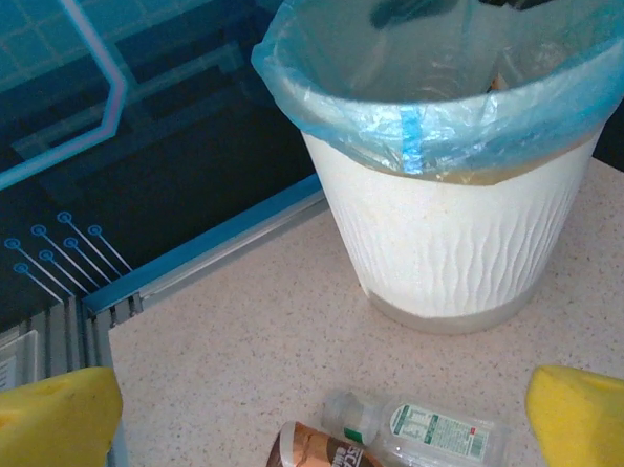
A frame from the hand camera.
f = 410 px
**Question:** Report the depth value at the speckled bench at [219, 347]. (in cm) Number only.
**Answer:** 50.8

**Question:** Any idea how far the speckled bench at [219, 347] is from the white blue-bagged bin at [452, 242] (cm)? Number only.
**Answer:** 32.4

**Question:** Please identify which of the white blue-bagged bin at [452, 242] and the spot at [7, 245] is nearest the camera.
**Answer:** white blue-bagged bin at [452, 242]

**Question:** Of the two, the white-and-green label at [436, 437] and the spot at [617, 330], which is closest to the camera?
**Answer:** white-and-green label at [436, 437]

